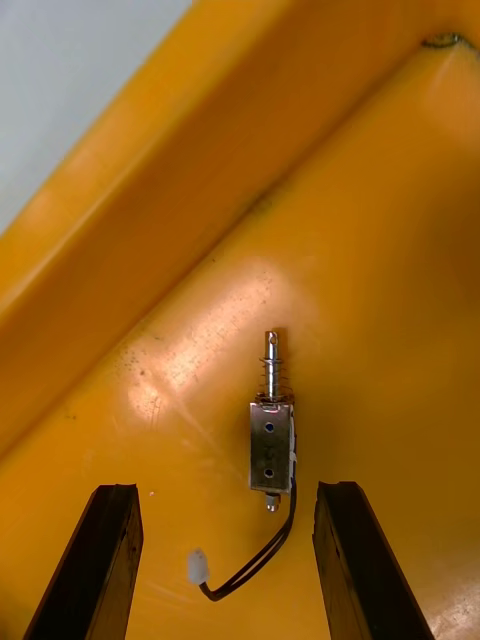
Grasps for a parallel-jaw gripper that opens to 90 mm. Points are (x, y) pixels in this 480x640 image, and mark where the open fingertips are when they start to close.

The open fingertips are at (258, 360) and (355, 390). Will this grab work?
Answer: No

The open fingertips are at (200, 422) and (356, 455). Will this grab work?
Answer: Yes

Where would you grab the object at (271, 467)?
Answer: [[225, 402], [329, 410]]

